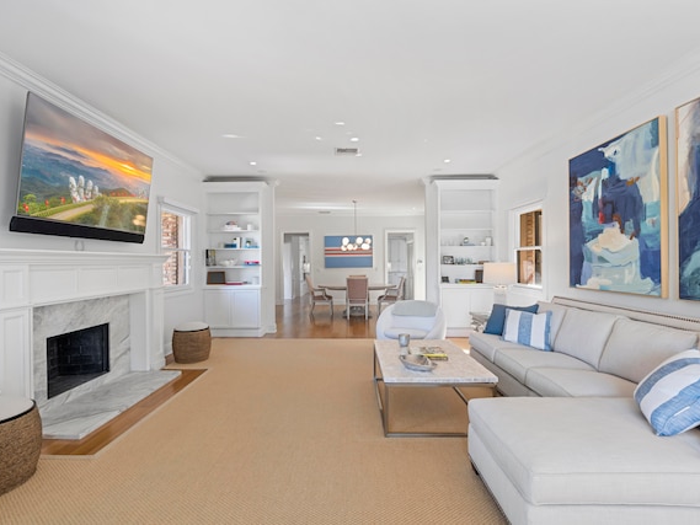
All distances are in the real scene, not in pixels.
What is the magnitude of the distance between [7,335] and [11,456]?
32.1 inches

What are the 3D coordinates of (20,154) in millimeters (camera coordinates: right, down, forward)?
(-2373, -778, 2850)

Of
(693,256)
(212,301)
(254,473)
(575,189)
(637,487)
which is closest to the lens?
(637,487)

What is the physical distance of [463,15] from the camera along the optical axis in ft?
7.42

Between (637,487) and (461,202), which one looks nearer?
(637,487)

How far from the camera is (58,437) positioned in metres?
2.74

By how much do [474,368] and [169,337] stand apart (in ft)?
13.3

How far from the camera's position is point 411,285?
11.6 meters

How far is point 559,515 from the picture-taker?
153 cm

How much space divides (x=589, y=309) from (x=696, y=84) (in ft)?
6.11

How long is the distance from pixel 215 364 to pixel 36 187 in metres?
2.66

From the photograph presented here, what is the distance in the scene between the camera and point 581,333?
3.26m

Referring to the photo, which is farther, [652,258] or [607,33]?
[652,258]

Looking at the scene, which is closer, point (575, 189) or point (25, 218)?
point (25, 218)

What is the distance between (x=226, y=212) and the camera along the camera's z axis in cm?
650

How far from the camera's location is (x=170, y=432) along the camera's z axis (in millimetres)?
2860

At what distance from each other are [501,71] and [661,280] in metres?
1.96

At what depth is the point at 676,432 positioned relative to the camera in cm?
175

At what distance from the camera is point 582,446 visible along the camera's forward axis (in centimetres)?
164

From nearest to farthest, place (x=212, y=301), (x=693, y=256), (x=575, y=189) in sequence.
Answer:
(x=693, y=256), (x=575, y=189), (x=212, y=301)

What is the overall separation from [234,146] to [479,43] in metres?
3.15

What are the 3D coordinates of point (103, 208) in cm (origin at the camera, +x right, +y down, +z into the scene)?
(-222, -49, 357)

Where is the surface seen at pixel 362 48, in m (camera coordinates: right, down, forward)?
(0.08, -1.39, 2.60)
